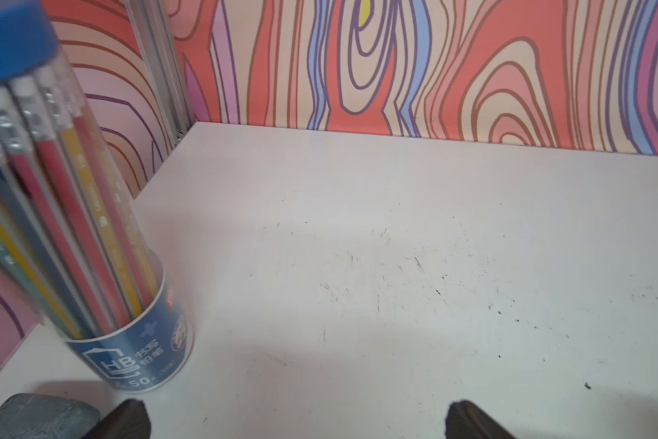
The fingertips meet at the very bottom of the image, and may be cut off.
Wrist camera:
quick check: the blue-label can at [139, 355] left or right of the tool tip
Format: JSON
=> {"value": "left"}
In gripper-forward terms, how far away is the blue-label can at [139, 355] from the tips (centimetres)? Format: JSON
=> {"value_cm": 7.7}
